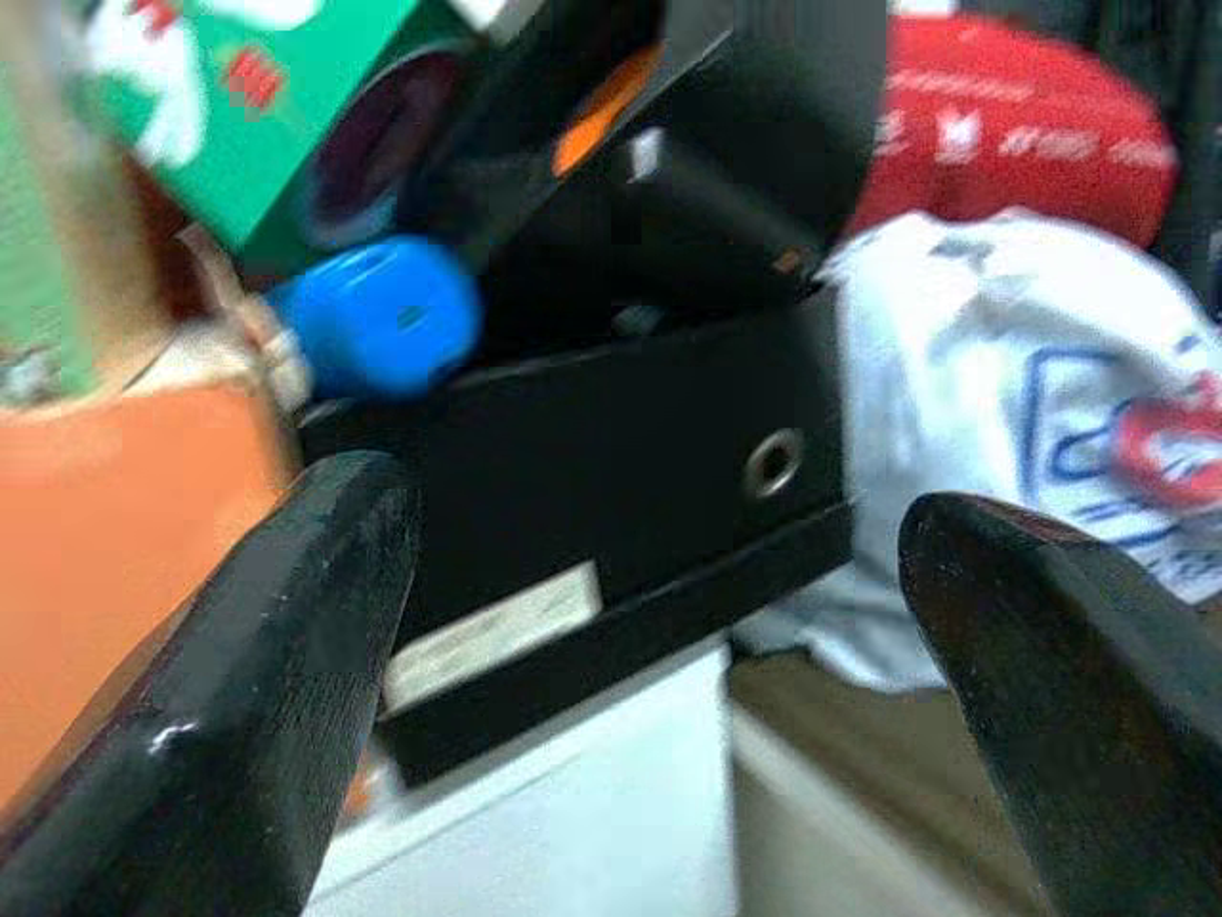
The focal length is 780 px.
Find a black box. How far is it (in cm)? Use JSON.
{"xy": [611, 480], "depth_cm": 26.0}
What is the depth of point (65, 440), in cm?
18.4
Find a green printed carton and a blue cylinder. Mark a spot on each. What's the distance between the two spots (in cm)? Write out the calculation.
Green printed carton: at (289, 115), depth ≈ 26.9 cm
Blue cylinder: at (373, 316), depth ≈ 18.6 cm
Difference across the image ≈ 10.2 cm
Depth difference = 26.9 - 18.6 = 8.3 cm
Straight-line distance = √(difference across the image² + depth difference²) = √(10.2² + 8.3²) = 13.2 cm
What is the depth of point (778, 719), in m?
0.332
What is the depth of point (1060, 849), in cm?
7.1
